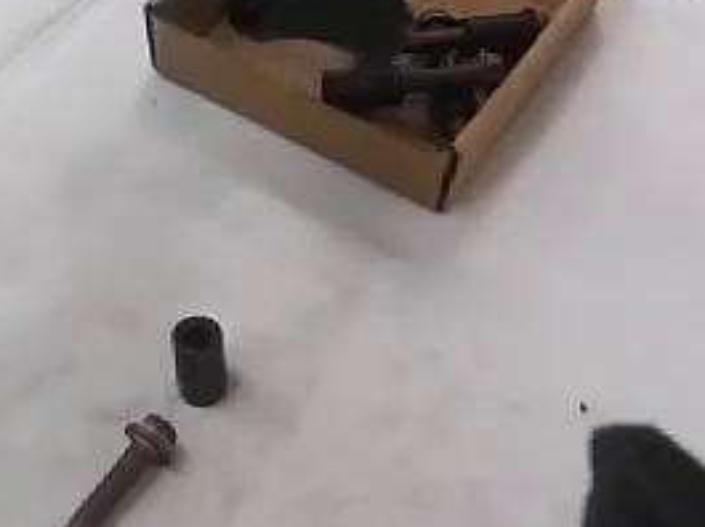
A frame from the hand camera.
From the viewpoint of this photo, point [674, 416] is 48 centimetres away.
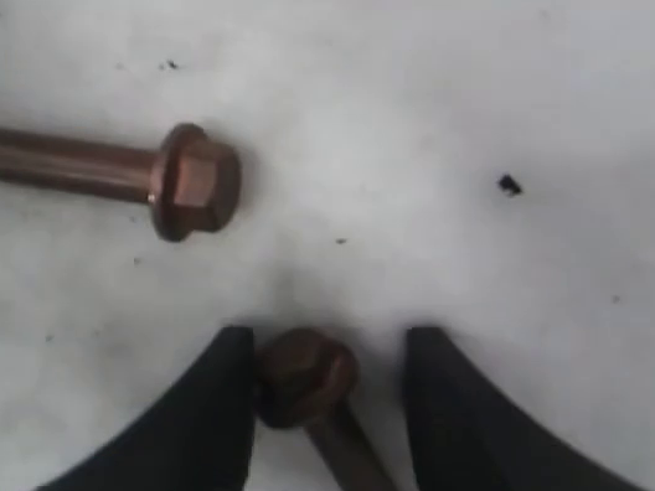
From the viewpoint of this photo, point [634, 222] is 10 centimetres away.
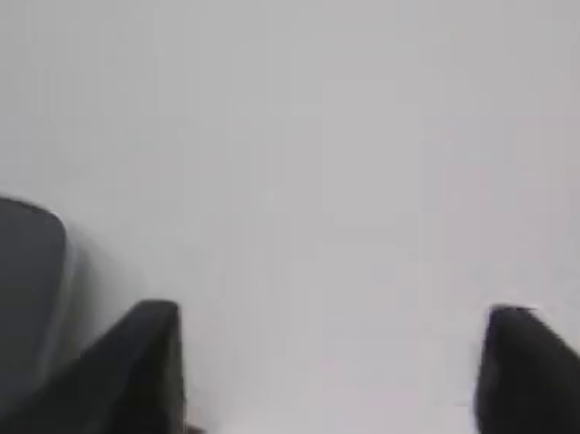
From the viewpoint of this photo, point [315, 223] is 86 centimetres away.
